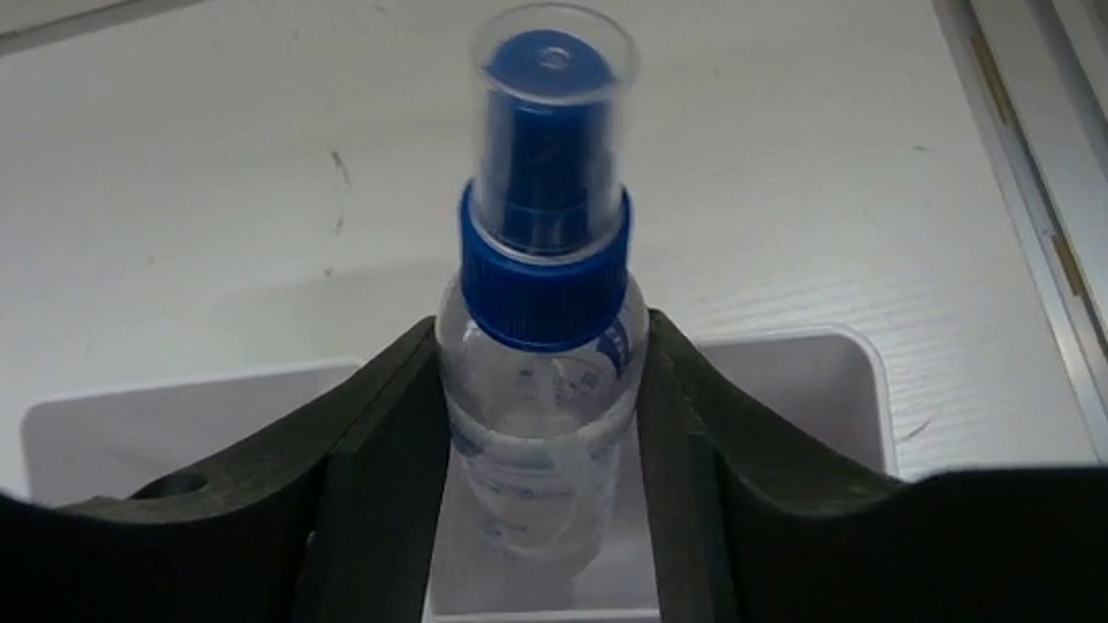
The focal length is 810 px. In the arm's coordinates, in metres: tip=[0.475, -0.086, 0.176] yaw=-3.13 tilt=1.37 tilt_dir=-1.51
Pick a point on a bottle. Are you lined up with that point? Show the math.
Bottle: pixel (543, 312)
Spot straight below the gripper: (544, 331)
Error right in the picture ~ 0.010 m
Error up in the picture ~ -0.011 m, ignoring height (the point only appears above the landing spot because of the viewpoint)
Picture right, in the arm's axes = (cos(yaw), sin(yaw)) = (cos(-3.13), sin(-3.13)) = (-1.000, -0.012)
Picture up, in the arm's axes = (-sin(yaw), cos(yaw)) = (0.012, -1.000)
Move = error right * picture right + error up * picture up = 0.010 * (-1.000, -0.012) + (-0.011) * (0.012, -1.000) = (-0.010, 0.011) m
Target = tip + move = (0.475, -0.086) + (-0.010, 0.011) = (0.465, -0.075) m
Length of the move = sqrt((-0.010)**2 + 0.011**2) = 0.015 m
Lined up (within 0.02 m)? 0.015 < 0.02, so yes
